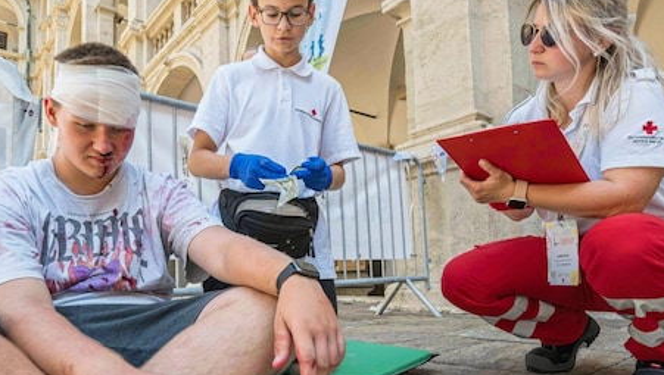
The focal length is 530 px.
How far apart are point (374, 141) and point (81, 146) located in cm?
977

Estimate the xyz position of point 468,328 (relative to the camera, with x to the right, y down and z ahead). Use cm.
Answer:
(87, 90, 343)

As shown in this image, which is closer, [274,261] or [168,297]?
[274,261]

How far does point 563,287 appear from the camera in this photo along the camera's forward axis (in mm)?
1898

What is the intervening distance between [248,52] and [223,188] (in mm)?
697

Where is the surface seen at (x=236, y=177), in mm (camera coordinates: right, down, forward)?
(-322, -34, 1780)

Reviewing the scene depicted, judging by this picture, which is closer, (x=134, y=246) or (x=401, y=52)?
(x=134, y=246)

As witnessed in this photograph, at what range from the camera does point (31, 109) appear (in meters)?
2.98

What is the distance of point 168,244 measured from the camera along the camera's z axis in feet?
5.20

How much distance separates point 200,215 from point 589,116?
4.12 feet

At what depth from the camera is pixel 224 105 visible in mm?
2077

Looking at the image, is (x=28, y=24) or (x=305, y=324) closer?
(x=305, y=324)

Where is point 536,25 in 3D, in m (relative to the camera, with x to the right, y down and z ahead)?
(0.69, -0.55, 1.82)

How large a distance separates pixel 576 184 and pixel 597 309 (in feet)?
1.87

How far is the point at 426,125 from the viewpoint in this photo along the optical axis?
16.0ft

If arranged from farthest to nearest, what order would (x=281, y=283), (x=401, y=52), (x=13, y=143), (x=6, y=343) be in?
(x=401, y=52), (x=13, y=143), (x=281, y=283), (x=6, y=343)

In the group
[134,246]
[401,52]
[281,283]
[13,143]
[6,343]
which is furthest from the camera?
[401,52]

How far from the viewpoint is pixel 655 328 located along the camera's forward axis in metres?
1.60

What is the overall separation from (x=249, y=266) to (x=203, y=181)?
101 inches

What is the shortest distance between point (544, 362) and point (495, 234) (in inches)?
93.6

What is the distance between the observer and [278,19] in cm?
198

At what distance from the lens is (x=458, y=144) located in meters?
1.69

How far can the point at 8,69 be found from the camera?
295 centimetres
